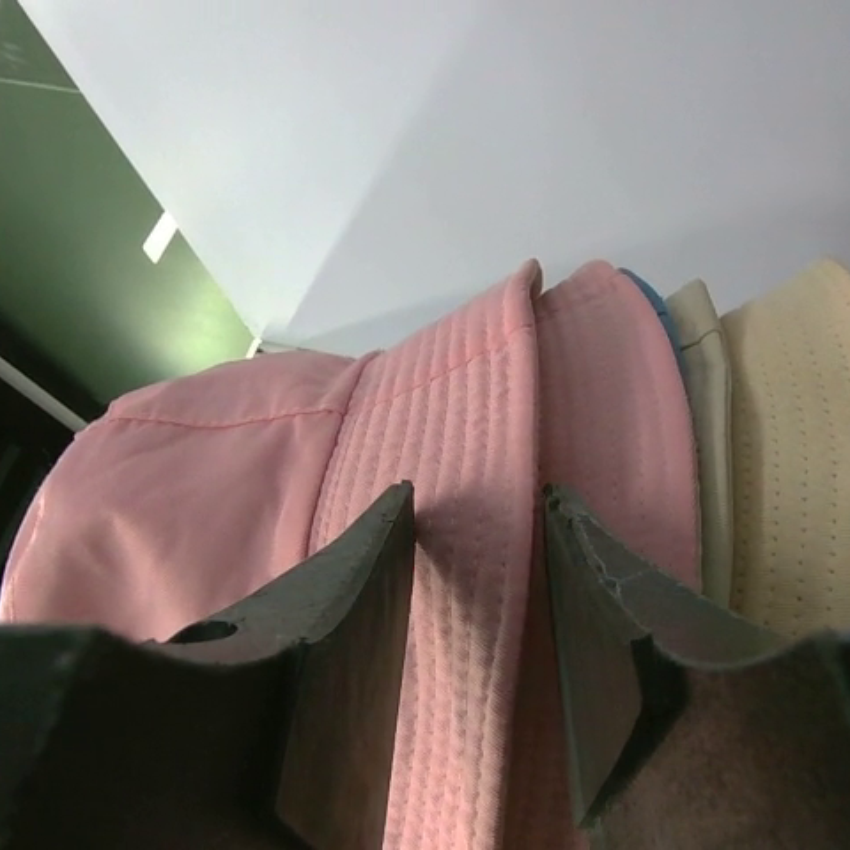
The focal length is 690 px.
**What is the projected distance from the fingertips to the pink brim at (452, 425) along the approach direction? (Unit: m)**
0.019m

